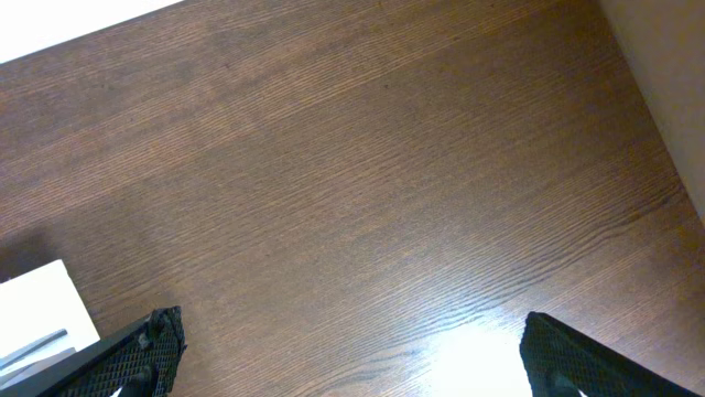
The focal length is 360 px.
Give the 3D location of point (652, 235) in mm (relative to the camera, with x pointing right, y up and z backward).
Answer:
(348, -44, -406)

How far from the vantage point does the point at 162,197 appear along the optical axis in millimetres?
340

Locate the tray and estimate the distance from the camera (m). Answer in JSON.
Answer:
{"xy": [33, 303], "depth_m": 0.307}

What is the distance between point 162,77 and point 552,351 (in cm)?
38.2

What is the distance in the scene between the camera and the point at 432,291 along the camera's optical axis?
1.208ft

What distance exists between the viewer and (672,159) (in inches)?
16.37

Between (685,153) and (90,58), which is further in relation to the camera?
(685,153)

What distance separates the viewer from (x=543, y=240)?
388 millimetres

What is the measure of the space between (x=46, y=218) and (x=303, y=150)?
0.244 metres

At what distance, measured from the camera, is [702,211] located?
41.2 cm

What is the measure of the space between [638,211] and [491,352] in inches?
9.28

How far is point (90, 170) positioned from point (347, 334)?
11.47 inches

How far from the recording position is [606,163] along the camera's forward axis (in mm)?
404

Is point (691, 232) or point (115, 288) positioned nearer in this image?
point (115, 288)

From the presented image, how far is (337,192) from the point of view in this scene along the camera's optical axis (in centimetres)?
36.2

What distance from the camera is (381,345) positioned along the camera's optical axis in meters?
0.358

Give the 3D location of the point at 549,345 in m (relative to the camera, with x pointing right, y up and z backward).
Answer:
(0.046, -0.034, -0.082)
